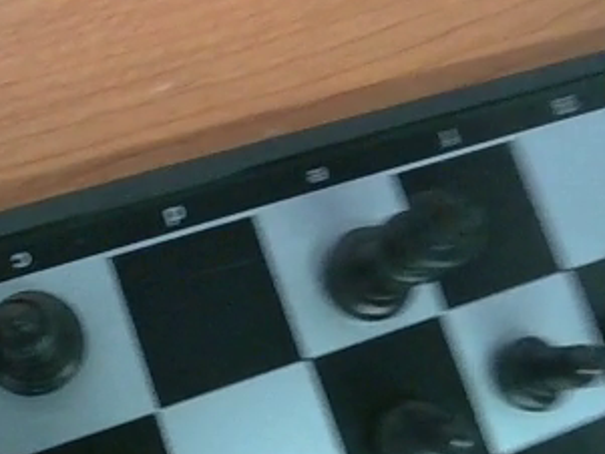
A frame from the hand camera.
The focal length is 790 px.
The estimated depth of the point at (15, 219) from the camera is 15.1 cm.
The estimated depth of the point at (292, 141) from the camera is 17.1 cm.
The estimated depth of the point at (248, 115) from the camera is 18.7 cm.
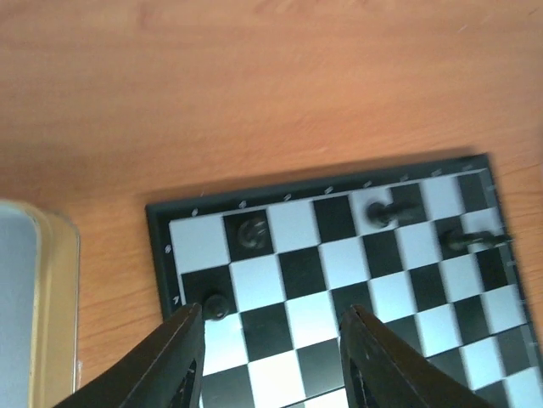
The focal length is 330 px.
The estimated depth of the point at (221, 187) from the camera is 23.7 cm.
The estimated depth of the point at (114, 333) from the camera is 20.7 cm.
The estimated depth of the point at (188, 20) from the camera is 25.0 cm.
